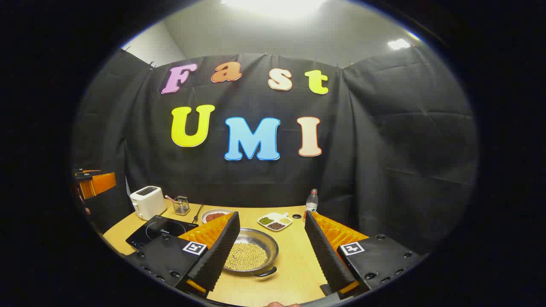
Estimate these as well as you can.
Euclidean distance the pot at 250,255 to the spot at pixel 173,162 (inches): 31.4
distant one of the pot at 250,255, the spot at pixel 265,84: spot at pixel 265,84
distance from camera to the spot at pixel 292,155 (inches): 35.6
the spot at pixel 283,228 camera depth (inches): 23.6
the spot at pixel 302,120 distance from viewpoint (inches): 35.5
